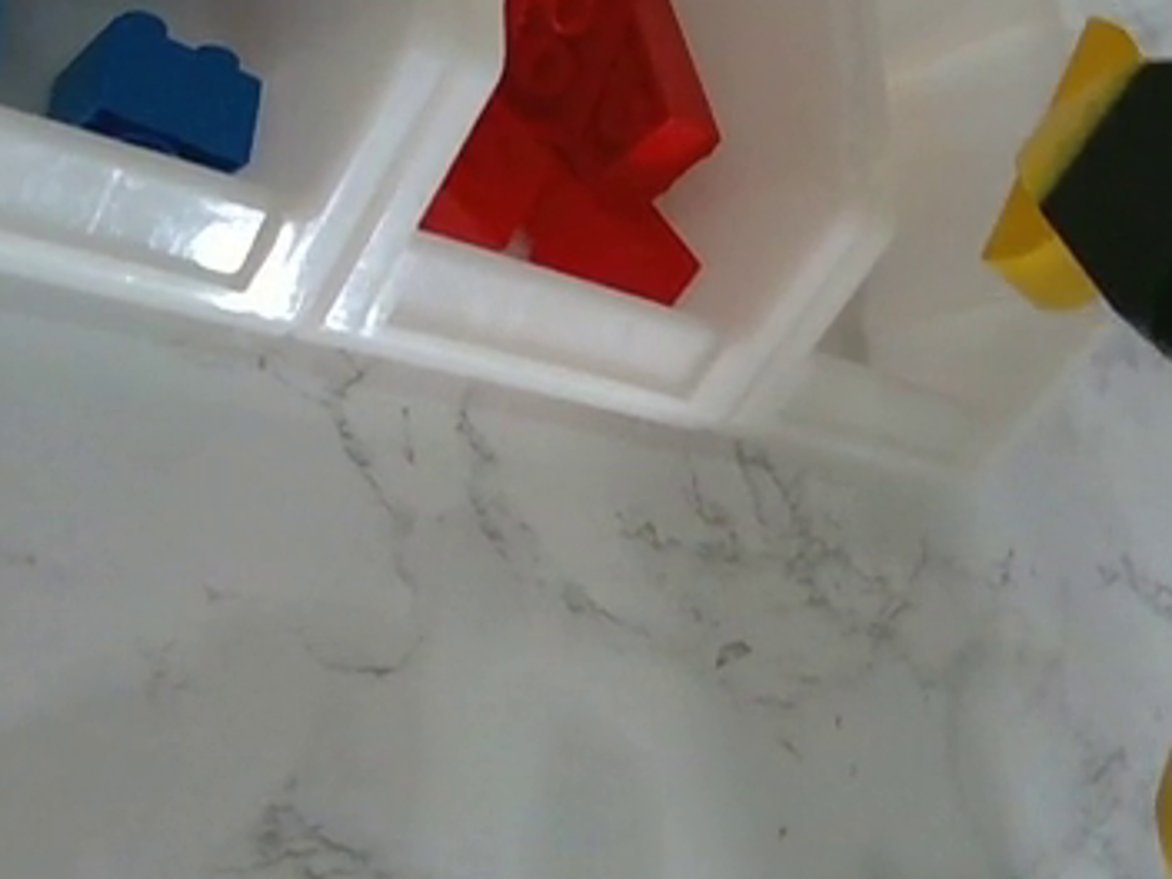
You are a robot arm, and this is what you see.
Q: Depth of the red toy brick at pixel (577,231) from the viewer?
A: I'd estimate 31.5 cm.
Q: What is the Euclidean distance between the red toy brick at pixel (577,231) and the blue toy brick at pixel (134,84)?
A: Estimated: 11.6 cm.
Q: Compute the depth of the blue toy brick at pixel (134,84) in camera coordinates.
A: 24.2 cm or so.
